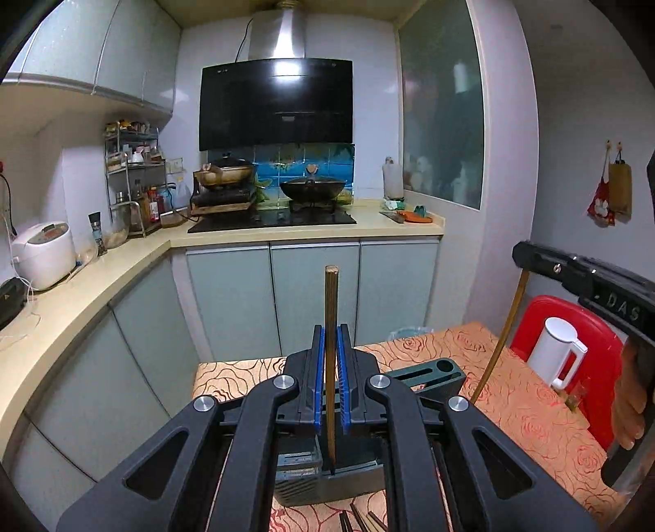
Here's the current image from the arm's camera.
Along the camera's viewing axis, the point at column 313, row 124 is 118.4cm out.
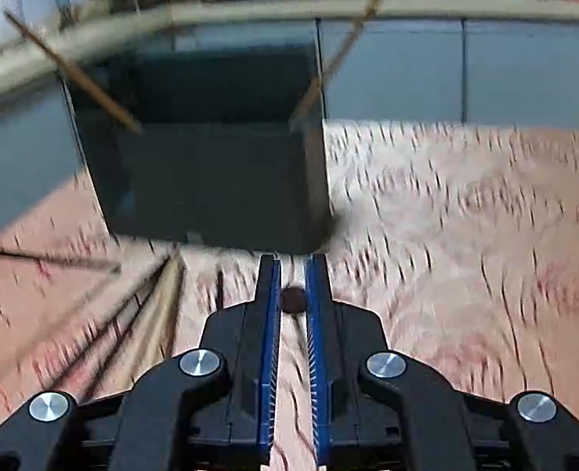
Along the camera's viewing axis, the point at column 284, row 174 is 35.2cm out.
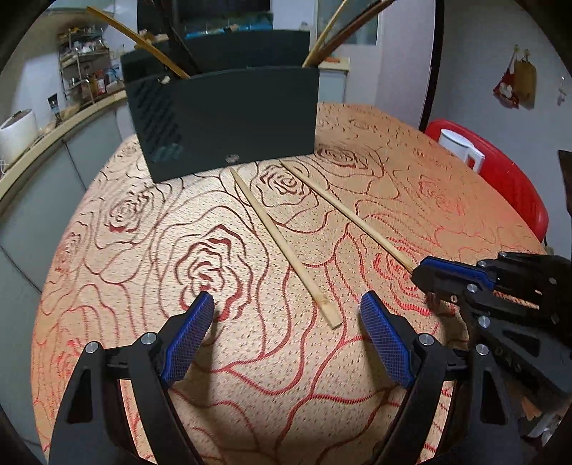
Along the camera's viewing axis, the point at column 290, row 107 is 21.3cm out.
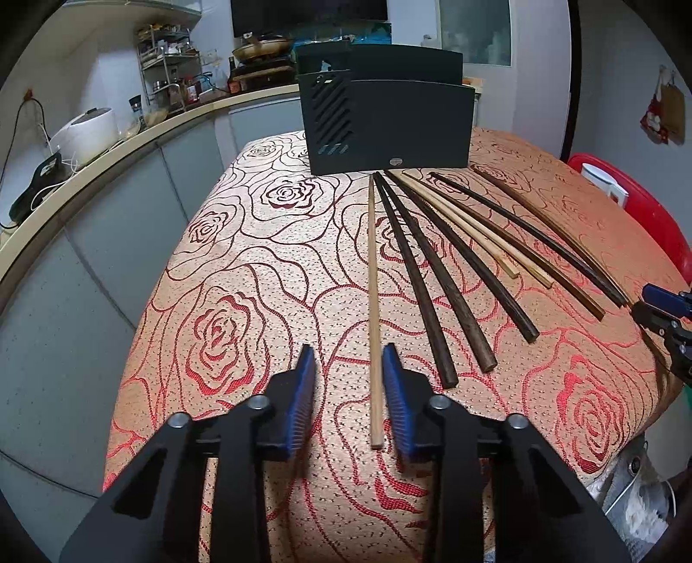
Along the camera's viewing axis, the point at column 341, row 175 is 29.5cm out.
